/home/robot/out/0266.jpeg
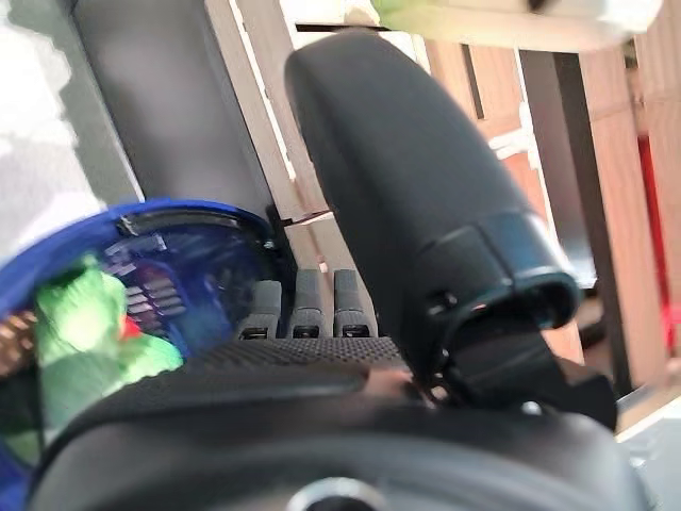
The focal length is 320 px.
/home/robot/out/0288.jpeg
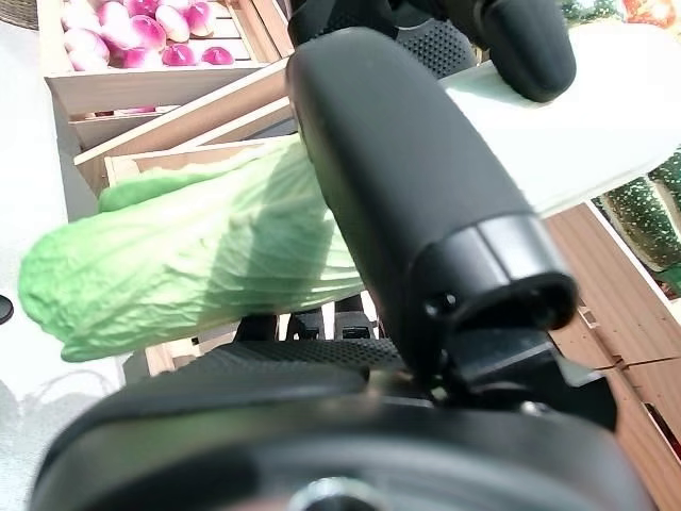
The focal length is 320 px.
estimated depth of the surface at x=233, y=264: 10.6 centimetres
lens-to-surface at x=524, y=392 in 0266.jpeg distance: 5.7 centimetres
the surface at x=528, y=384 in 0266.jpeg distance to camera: 5.7 centimetres
